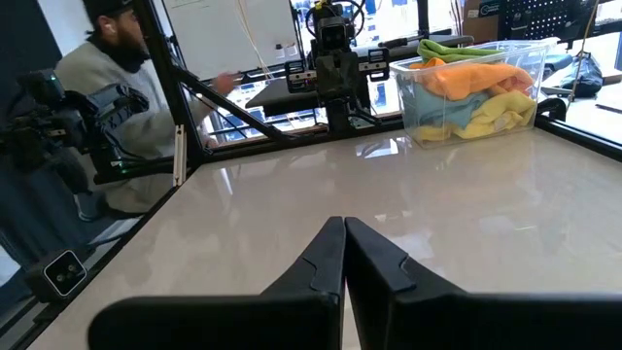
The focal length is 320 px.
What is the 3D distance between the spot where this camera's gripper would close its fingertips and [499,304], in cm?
7.4

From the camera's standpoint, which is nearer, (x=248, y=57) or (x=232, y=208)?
(x=232, y=208)

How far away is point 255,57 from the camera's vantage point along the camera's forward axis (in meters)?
2.97

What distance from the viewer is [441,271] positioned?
0.31 metres

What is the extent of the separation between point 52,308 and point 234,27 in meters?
2.96

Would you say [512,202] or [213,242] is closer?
[512,202]

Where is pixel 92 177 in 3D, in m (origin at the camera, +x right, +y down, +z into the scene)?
(-0.579, 0.002, 0.814)

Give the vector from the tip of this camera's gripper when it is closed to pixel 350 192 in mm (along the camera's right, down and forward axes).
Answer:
(42, 6, 381)

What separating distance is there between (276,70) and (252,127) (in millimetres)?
2378

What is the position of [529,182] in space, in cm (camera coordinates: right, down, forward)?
(28.7, 0.7, 42.4)

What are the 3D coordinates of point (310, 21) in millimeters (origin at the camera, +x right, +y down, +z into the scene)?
(-10, -287, 584)

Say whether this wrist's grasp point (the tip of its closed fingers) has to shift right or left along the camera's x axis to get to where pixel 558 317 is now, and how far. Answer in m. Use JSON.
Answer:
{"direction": "right", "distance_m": 0.017}

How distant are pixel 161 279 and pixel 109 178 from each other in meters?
0.54

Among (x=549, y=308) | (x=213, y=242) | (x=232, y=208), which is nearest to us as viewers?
(x=549, y=308)

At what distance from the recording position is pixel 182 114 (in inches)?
28.16

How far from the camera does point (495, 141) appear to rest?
567 mm

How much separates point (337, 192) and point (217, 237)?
0.19 m

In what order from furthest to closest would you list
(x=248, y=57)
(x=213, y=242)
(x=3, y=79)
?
(x=248, y=57), (x=3, y=79), (x=213, y=242)

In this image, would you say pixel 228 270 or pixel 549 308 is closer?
pixel 549 308

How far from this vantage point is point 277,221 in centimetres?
45.3

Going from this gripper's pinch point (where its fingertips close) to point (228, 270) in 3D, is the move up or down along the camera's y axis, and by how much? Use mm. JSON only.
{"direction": "down", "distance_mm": 92}

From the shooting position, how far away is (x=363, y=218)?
1.375ft

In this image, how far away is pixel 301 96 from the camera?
3.564 feet

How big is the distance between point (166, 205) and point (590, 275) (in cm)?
60.2

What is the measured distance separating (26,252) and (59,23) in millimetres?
1450

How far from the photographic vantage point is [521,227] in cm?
34.5

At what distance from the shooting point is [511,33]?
77.25 inches
